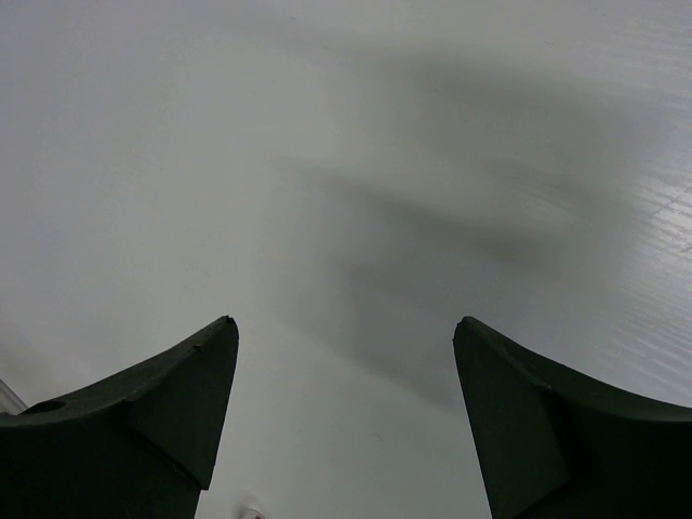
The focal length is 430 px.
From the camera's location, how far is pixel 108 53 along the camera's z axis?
0.970 ft

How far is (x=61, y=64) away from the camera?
0.324 meters

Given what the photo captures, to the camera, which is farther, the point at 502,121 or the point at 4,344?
the point at 4,344

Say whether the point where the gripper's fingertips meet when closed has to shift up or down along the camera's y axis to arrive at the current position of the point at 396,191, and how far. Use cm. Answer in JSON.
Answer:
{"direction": "up", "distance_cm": 5.7}

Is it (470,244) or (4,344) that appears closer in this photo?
(470,244)

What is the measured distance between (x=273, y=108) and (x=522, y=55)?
131 mm

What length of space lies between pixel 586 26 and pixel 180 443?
19.6cm

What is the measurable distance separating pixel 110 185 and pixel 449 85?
10.27 inches

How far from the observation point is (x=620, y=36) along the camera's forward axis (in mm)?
157

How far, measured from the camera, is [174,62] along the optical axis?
267 millimetres

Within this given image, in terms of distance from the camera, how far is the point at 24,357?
1.437 feet

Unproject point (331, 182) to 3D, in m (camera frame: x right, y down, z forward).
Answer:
(-0.012, -0.044, 0.227)

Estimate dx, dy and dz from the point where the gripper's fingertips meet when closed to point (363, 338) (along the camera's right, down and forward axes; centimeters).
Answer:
(0.8, 1.9, 8.4)

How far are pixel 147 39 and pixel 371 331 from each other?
23.8 cm

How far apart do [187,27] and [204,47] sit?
0.019 meters

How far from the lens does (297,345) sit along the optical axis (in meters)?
0.256

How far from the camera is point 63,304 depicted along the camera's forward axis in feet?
1.253

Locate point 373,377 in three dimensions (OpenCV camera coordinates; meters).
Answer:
(0.011, 0.062, 0.234)

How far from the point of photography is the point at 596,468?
6.5cm

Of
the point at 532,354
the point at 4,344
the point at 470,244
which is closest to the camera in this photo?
the point at 532,354

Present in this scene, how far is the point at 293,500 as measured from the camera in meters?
0.281

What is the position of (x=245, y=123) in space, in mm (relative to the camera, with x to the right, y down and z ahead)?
(-63, -82, 248)

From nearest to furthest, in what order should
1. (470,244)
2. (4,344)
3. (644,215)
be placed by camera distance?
(644,215) → (470,244) → (4,344)

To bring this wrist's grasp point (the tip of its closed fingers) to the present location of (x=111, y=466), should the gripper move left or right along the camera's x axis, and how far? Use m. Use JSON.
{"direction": "left", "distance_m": 0.037}

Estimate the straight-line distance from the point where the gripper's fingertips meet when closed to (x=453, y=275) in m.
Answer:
0.076

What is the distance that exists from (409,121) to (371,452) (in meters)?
0.182

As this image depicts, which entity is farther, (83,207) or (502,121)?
(83,207)
